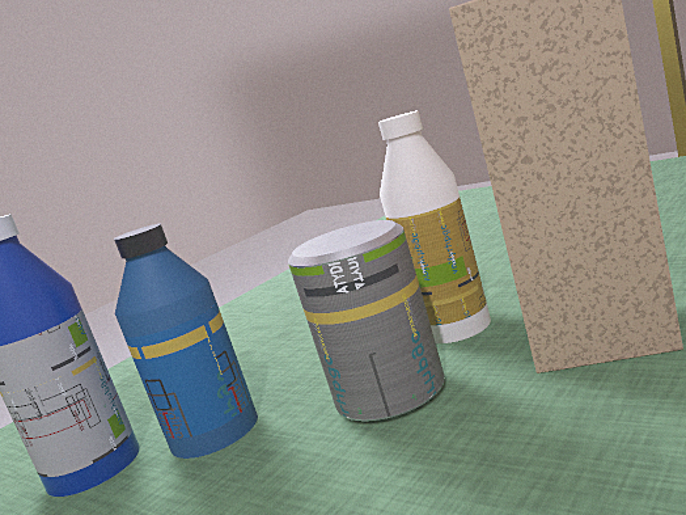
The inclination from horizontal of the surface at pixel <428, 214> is 89°.
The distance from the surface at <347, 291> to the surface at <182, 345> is 11 centimeters.
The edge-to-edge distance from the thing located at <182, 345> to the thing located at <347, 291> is 6 centimeters.
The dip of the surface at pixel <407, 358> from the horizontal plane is 90°.
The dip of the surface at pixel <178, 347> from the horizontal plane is 90°.
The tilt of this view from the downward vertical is 77°.
